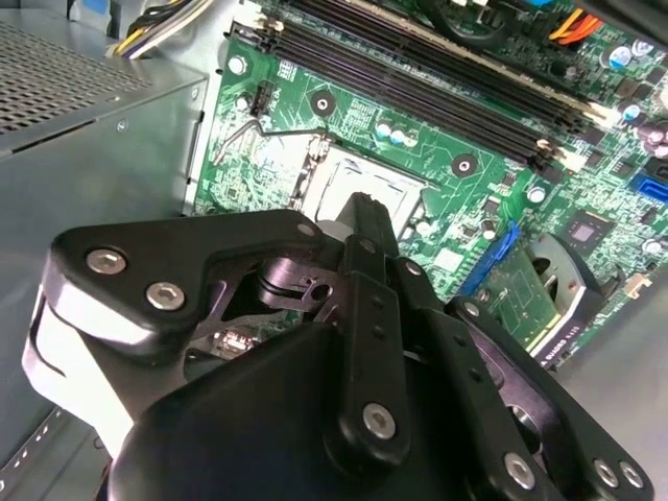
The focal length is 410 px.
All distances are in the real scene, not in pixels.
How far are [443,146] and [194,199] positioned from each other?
13.8 cm

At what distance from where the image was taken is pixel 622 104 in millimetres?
177

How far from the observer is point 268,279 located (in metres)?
0.111

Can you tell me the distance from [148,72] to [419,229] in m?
0.149

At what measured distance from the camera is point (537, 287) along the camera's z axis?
171 millimetres

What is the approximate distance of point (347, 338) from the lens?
0.079m

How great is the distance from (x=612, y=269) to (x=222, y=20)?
23.5 cm

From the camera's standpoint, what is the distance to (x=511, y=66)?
0.177m

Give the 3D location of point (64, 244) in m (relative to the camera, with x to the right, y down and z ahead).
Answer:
(-0.046, -0.001, 0.070)

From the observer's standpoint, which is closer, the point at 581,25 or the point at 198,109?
the point at 581,25

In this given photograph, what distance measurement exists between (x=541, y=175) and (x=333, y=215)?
0.101 m

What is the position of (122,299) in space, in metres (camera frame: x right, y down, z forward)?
(-0.034, 0.008, 0.066)

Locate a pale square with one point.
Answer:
[366, 186]

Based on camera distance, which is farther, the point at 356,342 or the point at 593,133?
the point at 593,133

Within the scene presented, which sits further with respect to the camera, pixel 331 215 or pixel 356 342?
pixel 331 215

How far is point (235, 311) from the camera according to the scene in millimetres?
106

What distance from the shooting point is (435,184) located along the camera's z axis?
0.208 m

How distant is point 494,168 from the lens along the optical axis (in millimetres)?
201
